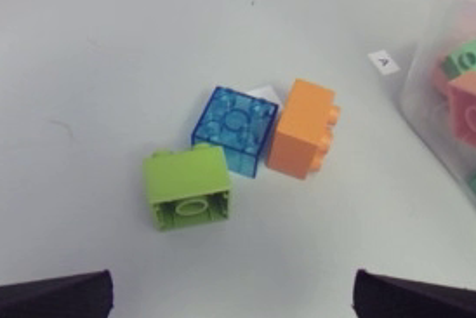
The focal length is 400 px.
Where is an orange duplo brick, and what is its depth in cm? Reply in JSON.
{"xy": [310, 115], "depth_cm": 16.3}
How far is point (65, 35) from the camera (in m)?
0.224
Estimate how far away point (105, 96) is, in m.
0.202
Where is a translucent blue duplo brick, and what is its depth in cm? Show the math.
Location: (237, 120)
Edge pixels: (201, 120), (267, 142)
Apparent span = sqrt((267 - 201)^2 + (142 - 120)^2) = 70 px
True span ≈ 3.1 cm
Distance = focal length * true span / apparent span = 400 * 3.1 / 70 = 17.7 cm
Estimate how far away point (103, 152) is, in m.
0.186
